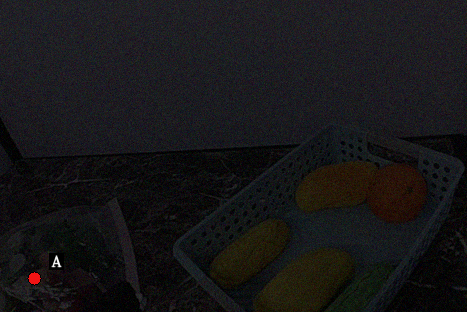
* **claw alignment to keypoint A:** 27.8 centimetres to the left and 18.1 centimetres down.
